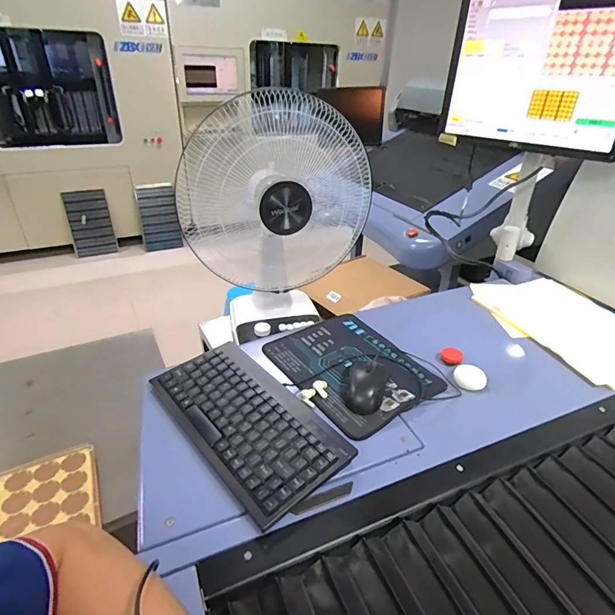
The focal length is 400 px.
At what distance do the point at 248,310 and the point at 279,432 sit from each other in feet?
2.395

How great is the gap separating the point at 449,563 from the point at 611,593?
0.508 feet

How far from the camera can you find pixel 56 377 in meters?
1.094

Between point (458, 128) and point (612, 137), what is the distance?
307 millimetres

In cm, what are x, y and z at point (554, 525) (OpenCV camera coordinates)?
(28.9, 25.6, 46.7)

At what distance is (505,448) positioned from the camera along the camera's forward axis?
1.768ft

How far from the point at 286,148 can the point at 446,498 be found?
863 millimetres

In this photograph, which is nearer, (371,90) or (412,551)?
(412,551)

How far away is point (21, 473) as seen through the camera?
2.532ft

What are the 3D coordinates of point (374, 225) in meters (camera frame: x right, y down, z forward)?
(0.287, -0.352, 1.711)

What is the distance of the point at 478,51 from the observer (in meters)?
0.855

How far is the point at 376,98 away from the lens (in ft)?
7.173

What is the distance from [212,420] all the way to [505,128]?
0.840 meters

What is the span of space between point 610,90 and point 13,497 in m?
1.323

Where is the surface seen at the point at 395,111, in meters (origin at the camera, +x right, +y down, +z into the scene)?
(0.506, -1.124, 2.294)

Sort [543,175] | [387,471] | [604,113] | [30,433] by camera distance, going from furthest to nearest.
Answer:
[543,175]
[30,433]
[604,113]
[387,471]

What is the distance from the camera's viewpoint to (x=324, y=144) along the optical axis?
3.244 ft

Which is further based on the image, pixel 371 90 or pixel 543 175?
pixel 371 90

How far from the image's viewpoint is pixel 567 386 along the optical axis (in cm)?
65.0

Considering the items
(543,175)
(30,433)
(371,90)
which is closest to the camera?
(30,433)

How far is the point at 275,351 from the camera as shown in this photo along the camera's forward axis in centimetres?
69.5

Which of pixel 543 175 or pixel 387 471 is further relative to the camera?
pixel 543 175

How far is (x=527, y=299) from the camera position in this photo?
0.867m
